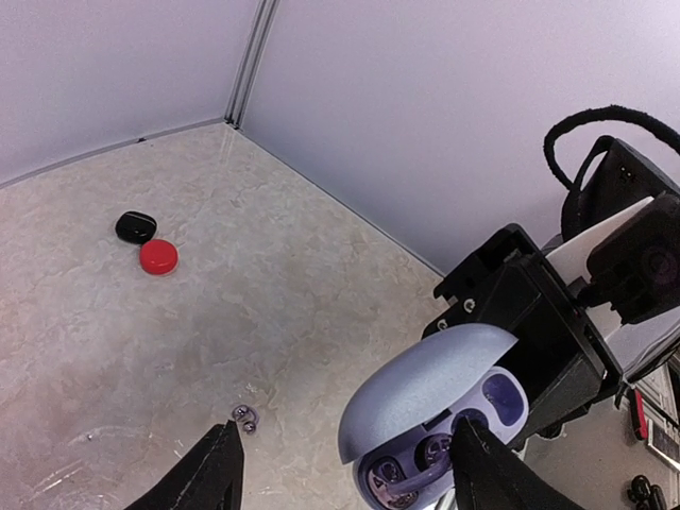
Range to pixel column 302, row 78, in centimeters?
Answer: 70.9 cm
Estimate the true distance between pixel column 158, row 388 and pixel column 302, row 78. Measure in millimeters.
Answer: 635 mm
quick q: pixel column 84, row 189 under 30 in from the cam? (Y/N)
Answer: Y
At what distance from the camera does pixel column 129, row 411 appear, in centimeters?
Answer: 29.3 cm
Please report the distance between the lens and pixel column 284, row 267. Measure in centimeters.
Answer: 51.1 cm
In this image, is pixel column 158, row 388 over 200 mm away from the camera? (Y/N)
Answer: Y
